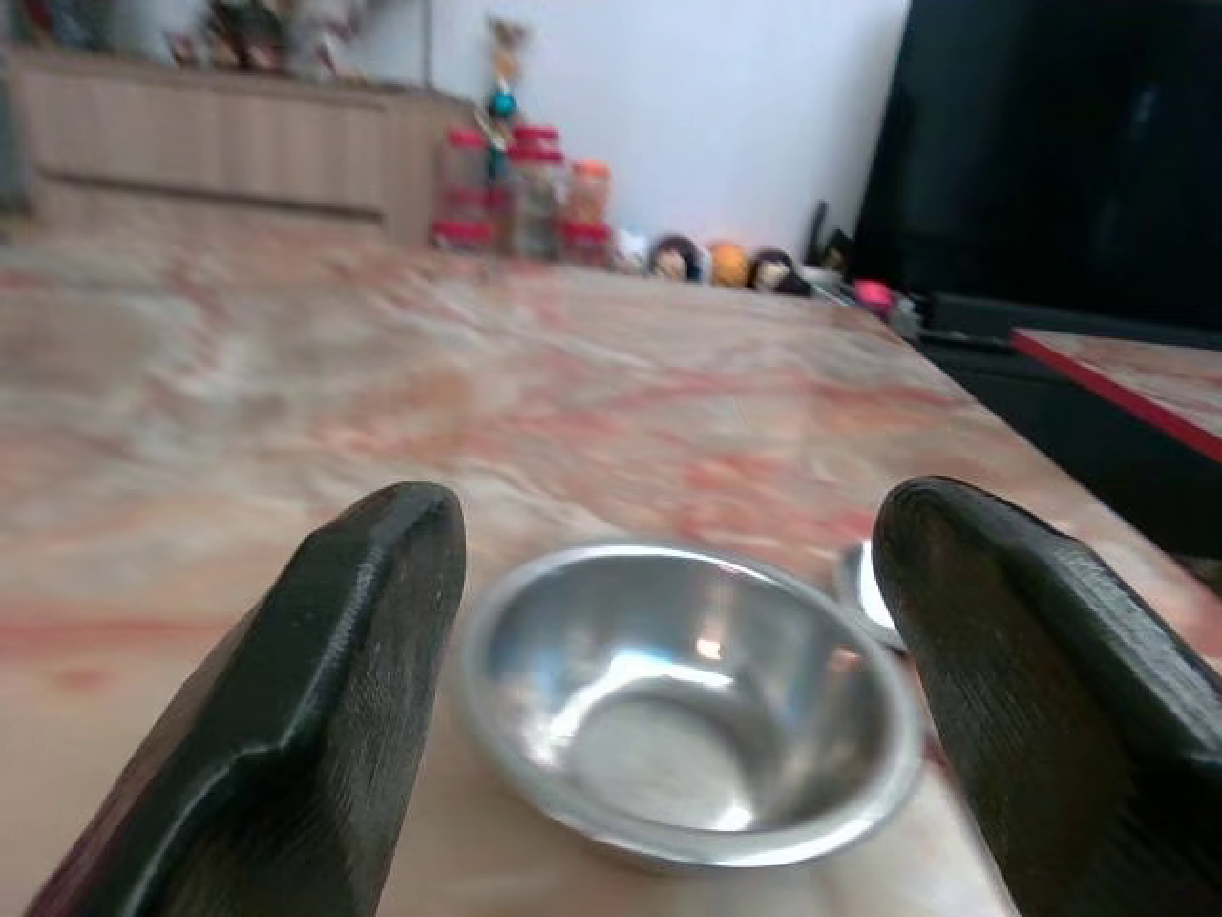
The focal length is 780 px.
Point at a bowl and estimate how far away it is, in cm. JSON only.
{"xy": [695, 698], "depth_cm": 25.0}
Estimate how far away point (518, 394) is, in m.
0.505
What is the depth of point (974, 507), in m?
0.085
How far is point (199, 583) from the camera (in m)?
0.275
